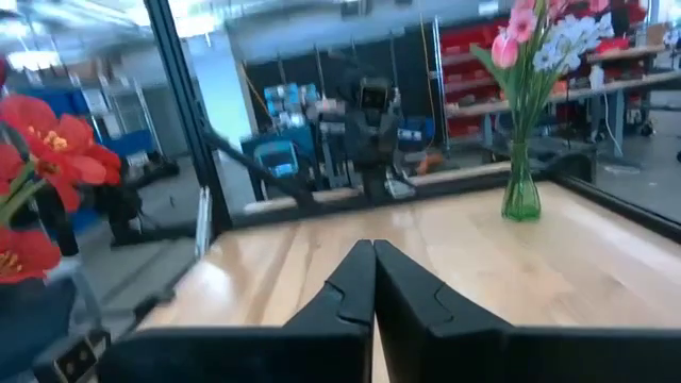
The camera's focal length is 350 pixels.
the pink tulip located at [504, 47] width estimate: 3 centimetres
